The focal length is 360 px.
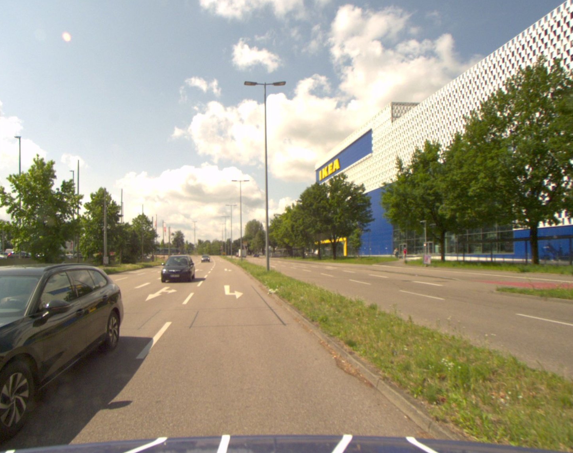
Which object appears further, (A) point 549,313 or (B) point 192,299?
(B) point 192,299

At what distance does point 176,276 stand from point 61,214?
19.2m

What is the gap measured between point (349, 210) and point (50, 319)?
60.2 metres

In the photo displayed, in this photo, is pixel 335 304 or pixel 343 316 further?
pixel 335 304

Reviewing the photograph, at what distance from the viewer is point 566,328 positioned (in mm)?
8742

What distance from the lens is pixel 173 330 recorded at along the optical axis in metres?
7.53

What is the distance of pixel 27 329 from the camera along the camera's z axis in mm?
3153

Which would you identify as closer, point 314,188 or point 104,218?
point 104,218

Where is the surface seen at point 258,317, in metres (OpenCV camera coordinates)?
(-0.78, 2.36, 9.22)

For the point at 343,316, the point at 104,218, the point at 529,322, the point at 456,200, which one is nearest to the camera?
the point at 343,316

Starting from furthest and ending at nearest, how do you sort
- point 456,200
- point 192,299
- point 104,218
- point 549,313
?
point 104,218 > point 456,200 > point 192,299 > point 549,313

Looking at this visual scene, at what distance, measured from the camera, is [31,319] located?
400 centimetres

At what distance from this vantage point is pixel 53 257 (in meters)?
28.2

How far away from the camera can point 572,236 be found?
36.6 meters

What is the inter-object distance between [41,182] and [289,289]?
27.5 meters

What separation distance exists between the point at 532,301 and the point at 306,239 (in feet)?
212

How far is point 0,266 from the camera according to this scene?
2910cm

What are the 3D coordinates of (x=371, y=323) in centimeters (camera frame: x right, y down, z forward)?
(167, 200, 765)

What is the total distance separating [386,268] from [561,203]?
1367 centimetres

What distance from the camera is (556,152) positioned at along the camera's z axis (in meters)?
29.4

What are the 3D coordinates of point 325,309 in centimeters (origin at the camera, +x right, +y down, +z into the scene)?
(90, 213, 929)

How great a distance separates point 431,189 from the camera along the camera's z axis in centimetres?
4107

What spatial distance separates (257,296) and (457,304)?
6572mm
